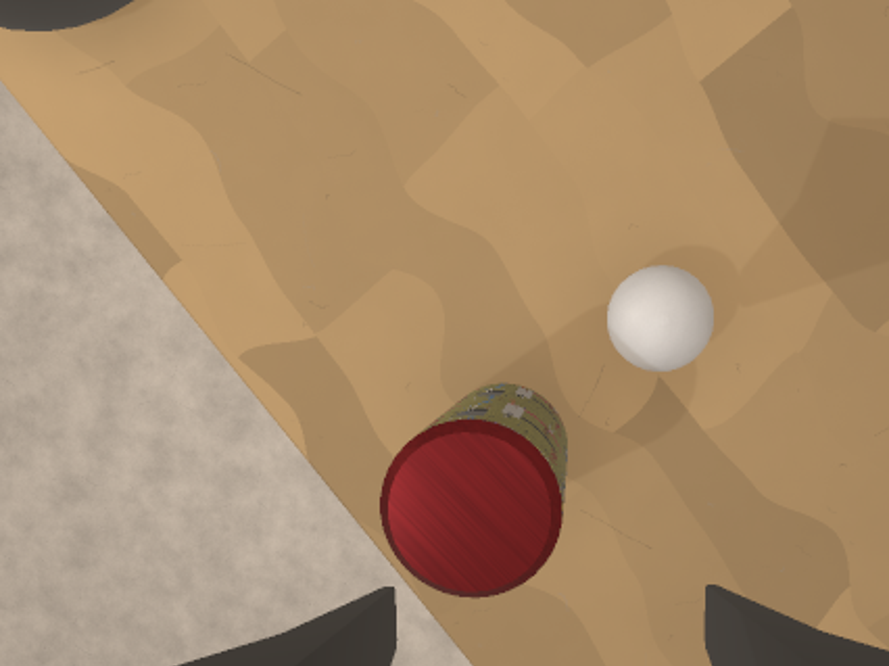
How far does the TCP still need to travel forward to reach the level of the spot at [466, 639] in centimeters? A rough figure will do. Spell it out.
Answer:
Twenty-two centimetres
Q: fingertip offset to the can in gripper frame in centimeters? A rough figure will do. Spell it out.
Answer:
Two centimetres left / one centimetre up / nine centimetres forward
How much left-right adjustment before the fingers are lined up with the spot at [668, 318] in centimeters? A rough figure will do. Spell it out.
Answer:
Five centimetres right
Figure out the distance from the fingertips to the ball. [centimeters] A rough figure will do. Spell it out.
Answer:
Eighteen centimetres
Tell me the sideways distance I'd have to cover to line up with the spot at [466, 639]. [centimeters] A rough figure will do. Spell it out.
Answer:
Four centimetres left
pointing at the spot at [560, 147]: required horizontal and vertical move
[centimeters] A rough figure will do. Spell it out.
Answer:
One centimetre right / fifteen centimetres up
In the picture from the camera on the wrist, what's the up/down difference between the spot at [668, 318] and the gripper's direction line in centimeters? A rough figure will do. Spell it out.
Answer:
Seven centimetres up
